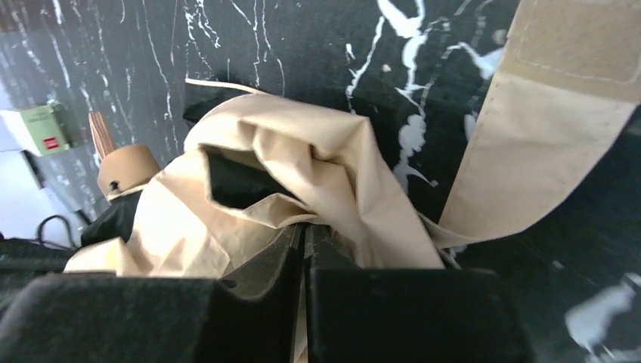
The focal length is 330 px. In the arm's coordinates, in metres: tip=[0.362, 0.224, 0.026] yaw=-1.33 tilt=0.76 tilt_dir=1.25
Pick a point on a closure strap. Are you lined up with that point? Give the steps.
Closure strap: at (529, 151)
Where the gripper would land if it went straight down: (316, 214)
Gap right in the picture ≈ 0.076 m
Gap up in the picture ≈ 0.052 m
Picture right, in the arm's axes = (cos(yaw), sin(yaw)) = (cos(-1.33), sin(-1.33)) = (0.238, -0.971)
Picture up, in the arm's axes = (-sin(yaw), cos(yaw)) = (0.971, 0.238)
Move = gap right · picture right + gap up · picture up = 0.076 · (0.238, -0.971) + 0.052 · (0.971, 0.238) = (0.069, -0.061) m
Target = tip + move = (0.362, 0.224) + (0.069, -0.061) = (0.431, 0.163) m
Length of the move = √(0.069² + (-0.061)²) = 0.092 m
Lined up (within 0.02 m)? 0.092 ≥ 0.02, so no
